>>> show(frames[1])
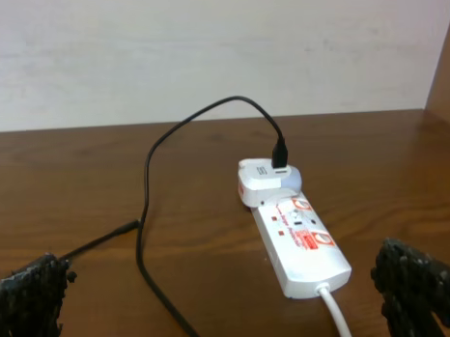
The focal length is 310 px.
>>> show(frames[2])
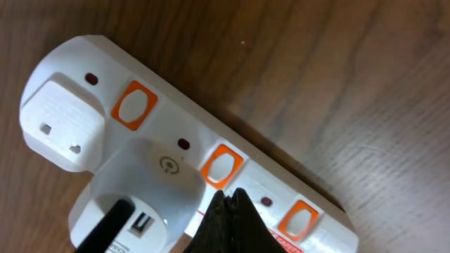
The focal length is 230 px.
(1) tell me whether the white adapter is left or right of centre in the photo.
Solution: left
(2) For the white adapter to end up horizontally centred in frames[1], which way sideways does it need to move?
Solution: left
